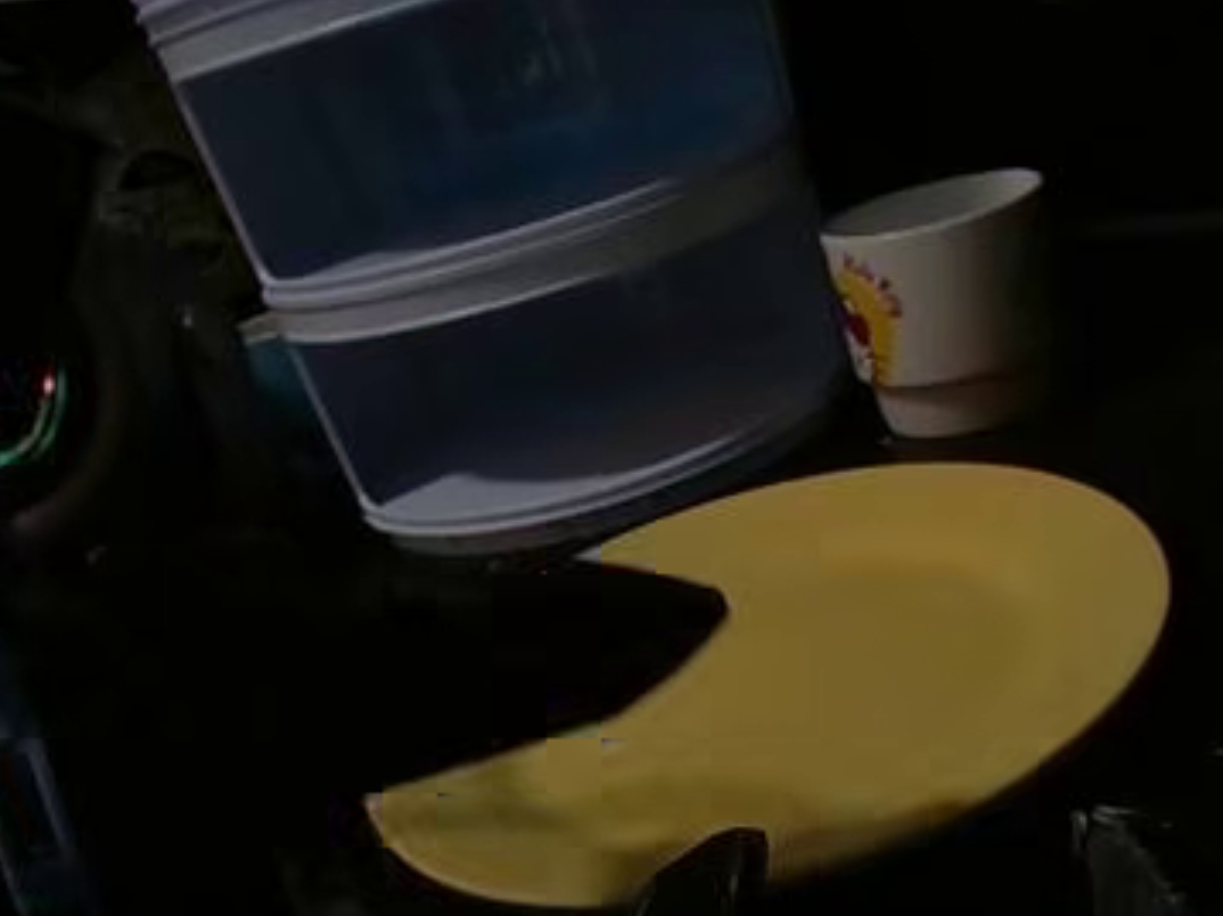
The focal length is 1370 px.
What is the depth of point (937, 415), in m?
0.516
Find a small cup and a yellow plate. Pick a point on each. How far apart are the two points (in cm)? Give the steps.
Small cup: pixel (937, 264), depth ~ 48.4 cm
Yellow plate: pixel (937, 623), depth ~ 36.7 cm
Offset across the image ~ 13.0 cm
Depth offset = 48.4 - 36.7 = 11.7 cm
Straight-line distance = sqrt(offset across the image**2 + depth offset**2) = sqrt(13.0**2 + 11.7**2) = 17.5 cm
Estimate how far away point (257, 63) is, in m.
0.468
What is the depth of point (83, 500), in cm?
51.4
